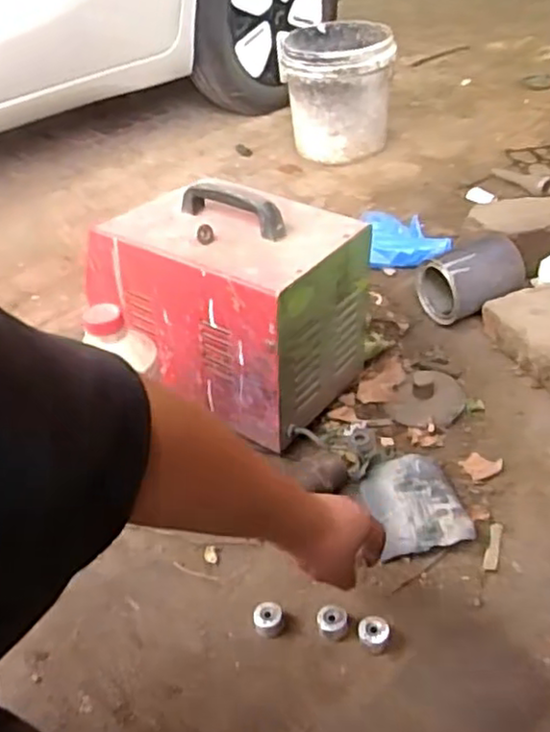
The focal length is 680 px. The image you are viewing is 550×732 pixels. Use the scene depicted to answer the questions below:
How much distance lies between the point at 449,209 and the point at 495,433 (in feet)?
2.002

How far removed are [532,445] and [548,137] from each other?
96.7cm

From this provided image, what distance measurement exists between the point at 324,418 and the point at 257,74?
1.275 metres

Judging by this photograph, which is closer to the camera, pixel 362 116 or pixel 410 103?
pixel 362 116

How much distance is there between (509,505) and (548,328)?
272 millimetres

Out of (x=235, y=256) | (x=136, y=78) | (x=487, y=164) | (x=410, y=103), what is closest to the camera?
(x=235, y=256)

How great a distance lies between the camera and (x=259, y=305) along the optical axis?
2.483 feet

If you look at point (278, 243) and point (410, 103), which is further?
point (410, 103)

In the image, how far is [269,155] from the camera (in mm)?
1678

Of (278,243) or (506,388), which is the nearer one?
(278,243)

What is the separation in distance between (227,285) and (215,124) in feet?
4.391

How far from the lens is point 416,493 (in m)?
0.796

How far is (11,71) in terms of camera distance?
1448 mm

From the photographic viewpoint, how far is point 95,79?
1567 mm

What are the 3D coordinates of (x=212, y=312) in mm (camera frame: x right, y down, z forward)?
(-75, -64, 811)

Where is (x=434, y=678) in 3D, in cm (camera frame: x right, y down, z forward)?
(14.8, 29.1, 62.3)

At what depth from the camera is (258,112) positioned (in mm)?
1921

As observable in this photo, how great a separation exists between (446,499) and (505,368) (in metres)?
0.267

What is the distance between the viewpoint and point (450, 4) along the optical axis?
2.556m

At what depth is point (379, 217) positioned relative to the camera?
4.091 feet

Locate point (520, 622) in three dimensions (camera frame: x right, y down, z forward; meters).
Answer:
(0.248, 0.260, 0.675)

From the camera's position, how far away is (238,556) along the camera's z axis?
0.768 metres

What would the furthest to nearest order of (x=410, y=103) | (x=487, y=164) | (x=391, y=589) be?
(x=410, y=103), (x=487, y=164), (x=391, y=589)
